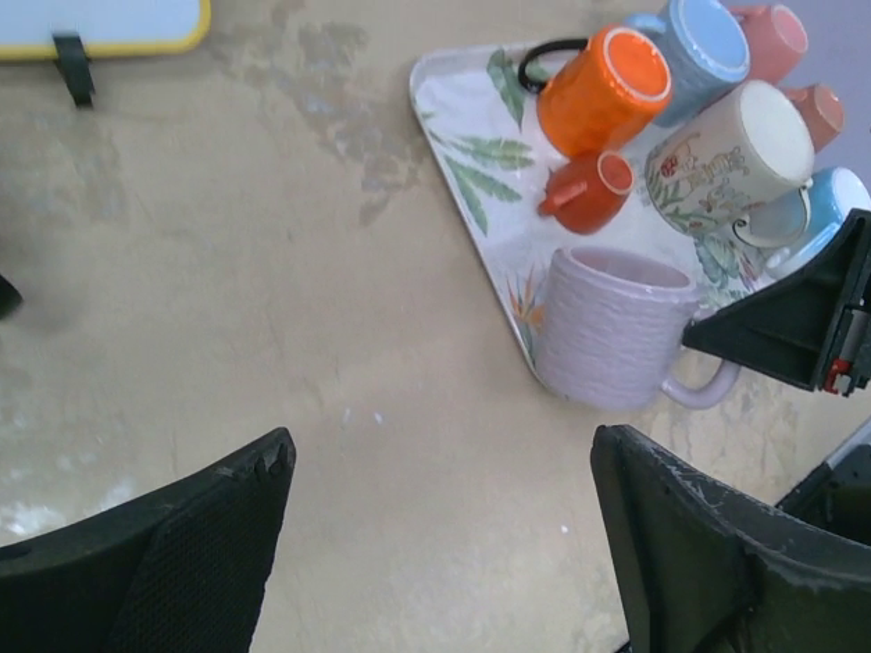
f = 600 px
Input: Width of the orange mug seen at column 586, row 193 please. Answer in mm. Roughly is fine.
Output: 64 millimetres
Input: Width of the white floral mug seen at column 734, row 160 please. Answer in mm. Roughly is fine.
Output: 94 millimetres
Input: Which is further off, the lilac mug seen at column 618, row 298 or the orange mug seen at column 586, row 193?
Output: The orange mug
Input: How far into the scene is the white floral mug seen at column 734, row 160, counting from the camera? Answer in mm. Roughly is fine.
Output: 498 millimetres
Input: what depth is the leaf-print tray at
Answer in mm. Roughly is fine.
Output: 501 millimetres
